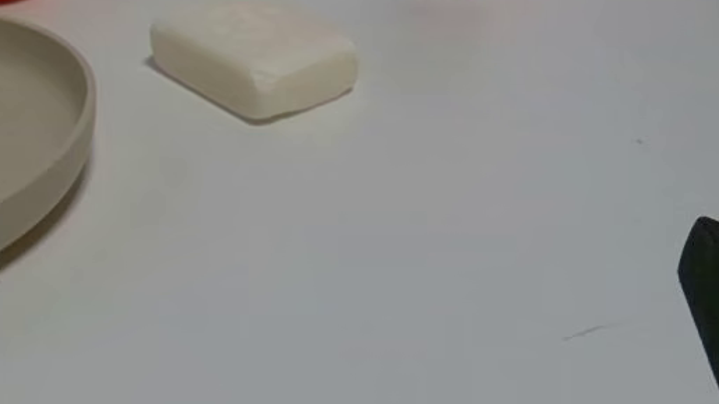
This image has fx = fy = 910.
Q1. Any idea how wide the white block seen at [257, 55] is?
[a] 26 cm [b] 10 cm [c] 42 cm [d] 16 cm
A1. [b]

